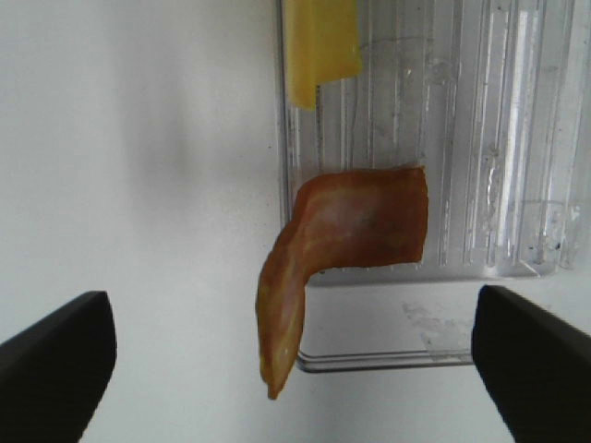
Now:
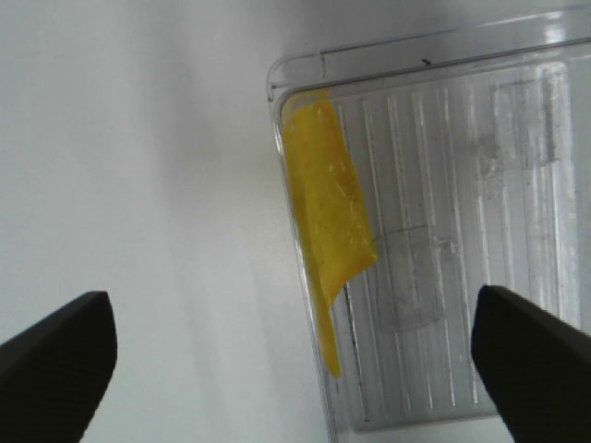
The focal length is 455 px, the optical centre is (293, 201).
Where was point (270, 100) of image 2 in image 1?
out of view
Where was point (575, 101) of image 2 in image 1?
out of view
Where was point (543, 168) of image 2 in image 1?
out of view
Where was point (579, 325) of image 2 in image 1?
[570, 180]
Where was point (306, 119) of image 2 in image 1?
out of view
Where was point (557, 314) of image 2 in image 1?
[548, 165]
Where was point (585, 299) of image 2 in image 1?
[583, 147]
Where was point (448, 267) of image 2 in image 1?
[439, 93]
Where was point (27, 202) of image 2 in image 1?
out of view
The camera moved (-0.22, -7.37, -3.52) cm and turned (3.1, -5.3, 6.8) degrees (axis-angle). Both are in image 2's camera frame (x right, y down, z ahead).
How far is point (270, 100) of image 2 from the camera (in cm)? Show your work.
In image 1: out of view, so can't triangulate
Estimated depth ~ 20.5 cm
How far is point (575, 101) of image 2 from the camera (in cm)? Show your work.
In image 1: out of view, so can't triangulate
Estimated depth ~ 20.2 cm
